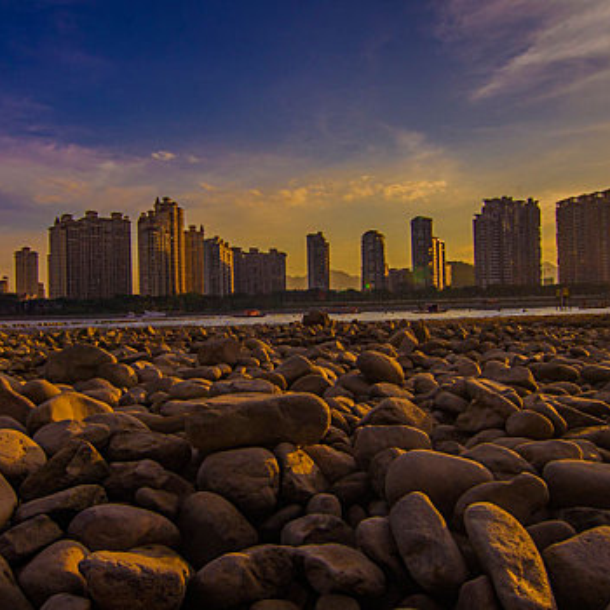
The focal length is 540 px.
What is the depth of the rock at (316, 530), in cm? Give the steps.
Edges: (280, 534), (352, 531)
Actual size ≈ 27.7 cm
Apparent size = sqrt((352 - 280)^2 + (534 - 531)^2) = 72 px
Depth = focal length * actual size / apparent size = 540 * 27.7 / 72 = 207.8 cm
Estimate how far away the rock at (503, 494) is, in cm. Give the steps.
Edges: (458, 500), (549, 501)
Actual size ≈ 34.8 cm
Apparent size = sqrt((549 - 458)^2 + (501 - 500)^2) = 91 px
Depth = focal length * actual size / apparent size = 540 * 34.8 / 91 = 206.5 cm
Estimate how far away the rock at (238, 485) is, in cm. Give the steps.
Edges: (195, 481), (280, 481)
Actual size ≈ 36.7 cm
Apparent size = 280 - 195 = 85 px
Depth = focal length * actual size / apparent size = 540 * 36.7 / 85 = 233.2 cm
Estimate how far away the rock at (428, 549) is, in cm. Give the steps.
Edges: (401, 497), (449, 593)
Actual size ≈ 35.6 cm
Apparent size = sqrt((449 - 401)^2 + (593 - 497)^2) = 107 px
Depth = focal length * actual size / apparent size = 540 * 35.6 / 107 = 179.7 cm
